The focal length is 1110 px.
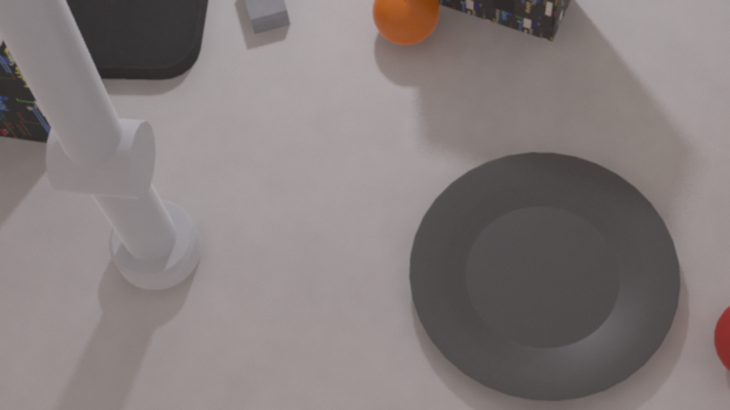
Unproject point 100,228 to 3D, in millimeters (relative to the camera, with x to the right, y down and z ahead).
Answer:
(-263, 24, 1101)

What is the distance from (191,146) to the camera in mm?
1134

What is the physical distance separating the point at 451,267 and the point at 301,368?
17.0 cm

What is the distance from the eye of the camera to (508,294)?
1.04m

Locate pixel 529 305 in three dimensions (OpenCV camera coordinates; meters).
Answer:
(0.154, 0.094, 1.030)

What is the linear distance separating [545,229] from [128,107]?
45.0 centimetres

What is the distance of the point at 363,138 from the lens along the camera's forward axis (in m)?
1.12

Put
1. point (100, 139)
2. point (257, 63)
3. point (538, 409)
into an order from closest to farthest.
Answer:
point (100, 139) → point (538, 409) → point (257, 63)

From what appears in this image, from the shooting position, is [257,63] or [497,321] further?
[257,63]

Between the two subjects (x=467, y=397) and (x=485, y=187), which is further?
(x=485, y=187)

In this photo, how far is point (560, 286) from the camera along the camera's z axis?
3.398 feet

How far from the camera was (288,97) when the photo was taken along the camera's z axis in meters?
1.15

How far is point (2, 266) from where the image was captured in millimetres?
1091

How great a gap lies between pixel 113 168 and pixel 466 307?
1.164 ft

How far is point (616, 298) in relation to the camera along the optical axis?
1.03 metres

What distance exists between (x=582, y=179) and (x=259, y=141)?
32.6 centimetres

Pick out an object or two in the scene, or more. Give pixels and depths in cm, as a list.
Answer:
- plate [544, 276]: 104.1 cm

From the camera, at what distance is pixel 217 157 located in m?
1.13
